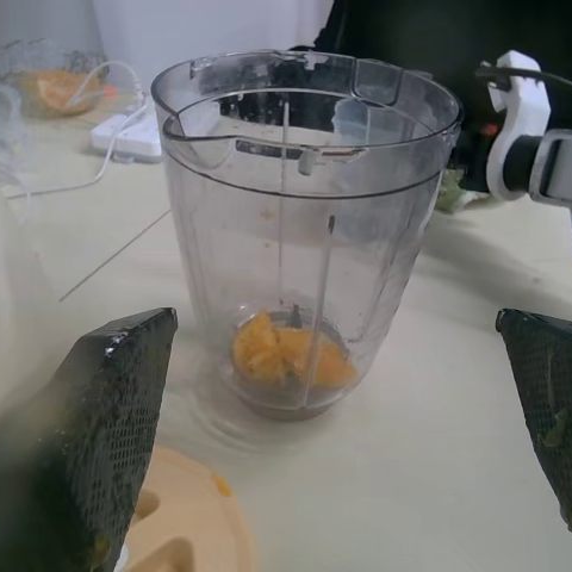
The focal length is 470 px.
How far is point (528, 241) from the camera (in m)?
0.45
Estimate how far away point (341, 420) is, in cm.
27.2
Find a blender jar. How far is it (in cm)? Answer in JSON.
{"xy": [306, 163], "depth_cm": 14.9}
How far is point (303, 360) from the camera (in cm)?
22.2
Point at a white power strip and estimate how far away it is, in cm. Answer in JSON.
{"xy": [136, 143], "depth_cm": 50.7}
